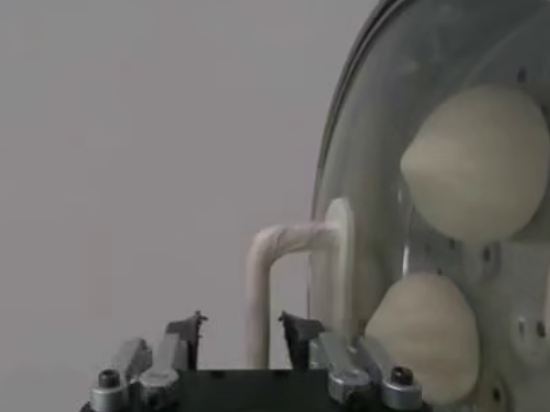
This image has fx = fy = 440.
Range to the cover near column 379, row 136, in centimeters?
29.5
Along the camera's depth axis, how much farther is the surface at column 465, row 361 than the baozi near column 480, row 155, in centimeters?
3.6
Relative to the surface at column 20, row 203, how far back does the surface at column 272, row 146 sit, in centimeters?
8.2
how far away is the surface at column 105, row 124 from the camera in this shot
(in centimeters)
51.7
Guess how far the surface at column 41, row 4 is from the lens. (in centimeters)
51.2
